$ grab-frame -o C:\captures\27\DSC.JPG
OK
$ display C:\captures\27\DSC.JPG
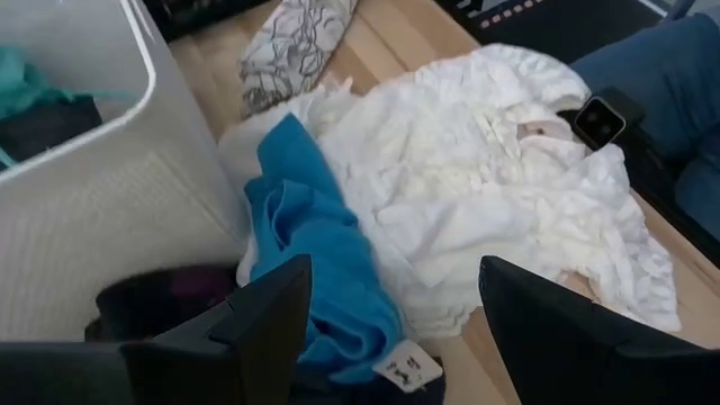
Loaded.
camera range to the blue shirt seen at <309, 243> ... 26.1 centimetres
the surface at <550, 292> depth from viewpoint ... 7.7 centimetres
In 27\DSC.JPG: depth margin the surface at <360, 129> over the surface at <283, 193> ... 10.2 centimetres
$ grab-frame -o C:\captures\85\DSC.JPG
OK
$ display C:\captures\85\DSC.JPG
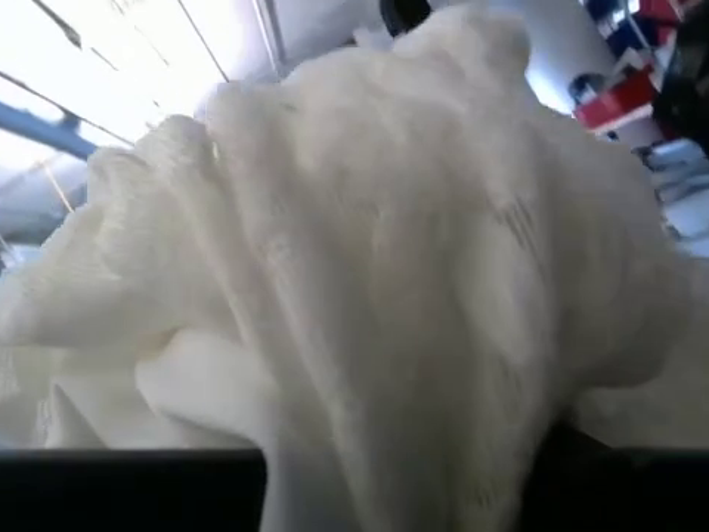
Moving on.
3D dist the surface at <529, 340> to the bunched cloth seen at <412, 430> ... 2.0 centimetres
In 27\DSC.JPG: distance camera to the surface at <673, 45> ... 66.8 centimetres
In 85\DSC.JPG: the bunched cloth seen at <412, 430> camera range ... 6.5 centimetres
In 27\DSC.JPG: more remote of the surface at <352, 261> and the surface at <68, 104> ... The surface at <68, 104>
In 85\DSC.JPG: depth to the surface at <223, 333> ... 6.8 centimetres
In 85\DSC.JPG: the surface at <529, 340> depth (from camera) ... 6.5 centimetres
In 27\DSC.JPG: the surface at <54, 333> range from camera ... 27.9 centimetres
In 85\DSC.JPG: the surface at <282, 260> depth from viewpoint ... 6.4 centimetres
